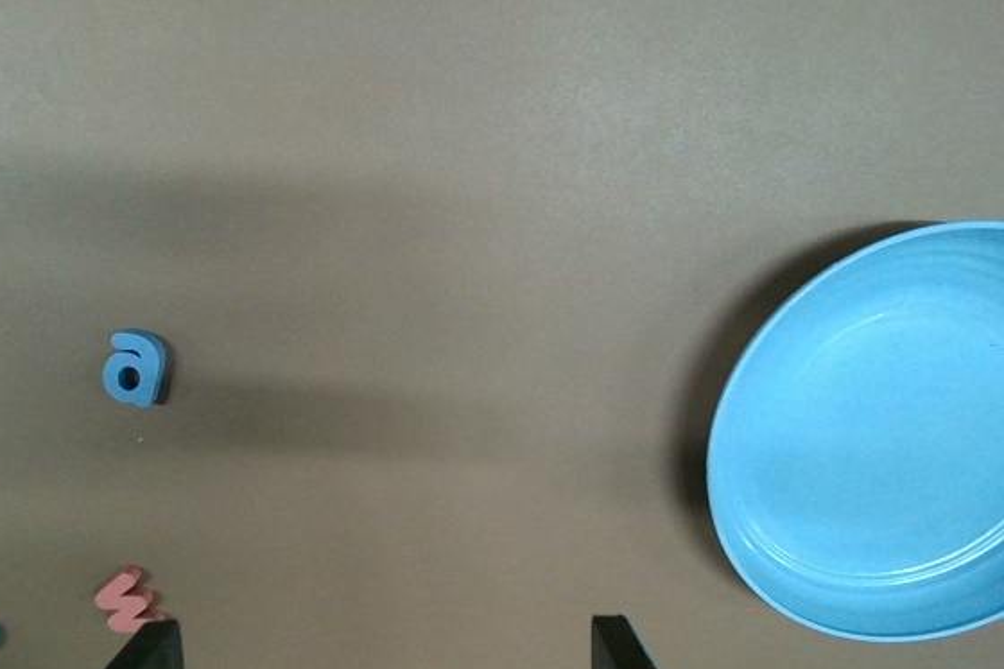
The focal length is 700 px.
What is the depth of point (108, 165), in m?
0.291
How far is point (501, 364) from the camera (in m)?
0.316
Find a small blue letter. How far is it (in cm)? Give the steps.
Position in the image: (133, 372)
Endpoints: (127, 401), (143, 332)
Size in the image = √((143 - 127)² + (401 - 332)²) = 71 px
Physical size ≈ 3.3 cm
Depth = focal length · physical size / size in the image = 700 · 3.3 / 71 = 32.5 cm
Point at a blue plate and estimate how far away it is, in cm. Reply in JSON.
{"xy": [857, 433], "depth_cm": 32.3}
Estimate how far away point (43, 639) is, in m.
0.356
